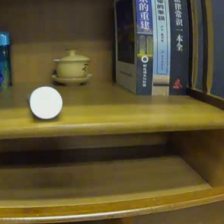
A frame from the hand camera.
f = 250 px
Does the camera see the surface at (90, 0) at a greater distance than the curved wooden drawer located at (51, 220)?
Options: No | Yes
Yes

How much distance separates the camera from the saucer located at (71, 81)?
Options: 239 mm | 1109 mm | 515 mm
515 mm

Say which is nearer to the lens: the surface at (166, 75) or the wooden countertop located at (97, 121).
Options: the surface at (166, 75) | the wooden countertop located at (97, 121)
the wooden countertop located at (97, 121)

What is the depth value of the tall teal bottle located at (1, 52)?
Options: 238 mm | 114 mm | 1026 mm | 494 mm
494 mm

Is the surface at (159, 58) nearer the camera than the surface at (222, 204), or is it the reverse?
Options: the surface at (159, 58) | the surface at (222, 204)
the surface at (222, 204)

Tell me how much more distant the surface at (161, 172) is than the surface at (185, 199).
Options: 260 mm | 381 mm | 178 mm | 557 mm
260 mm

